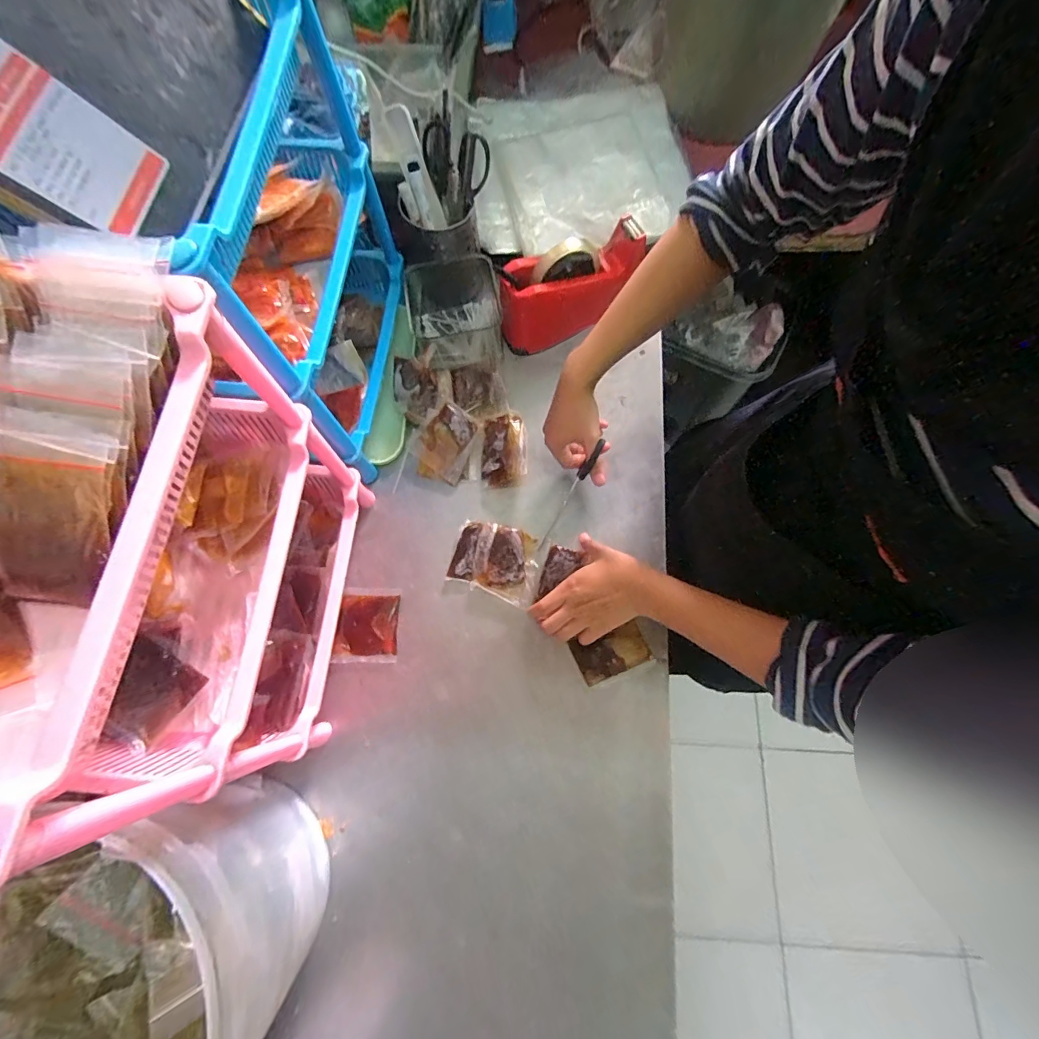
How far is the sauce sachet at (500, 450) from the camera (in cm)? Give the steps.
Edges: (504, 413), (504, 488)
Real size ~ 9.6 cm
Apparent size = 488 - 413 = 75 px
Focal length ~ 450 px
Depth = focal length * real size / apparent size = 450 * 9.6 / 75 = 57.6 cm
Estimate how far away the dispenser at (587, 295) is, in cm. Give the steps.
Edges: (500, 304), (652, 246)
Real size ~ 21.8 cm
Apparent size = sqrt((652 - 500)**2 + (304 - 246)**2) = 163 px
Depth = focal length * real size / apparent size = 450 * 21.8 / 163 = 60.2 cm
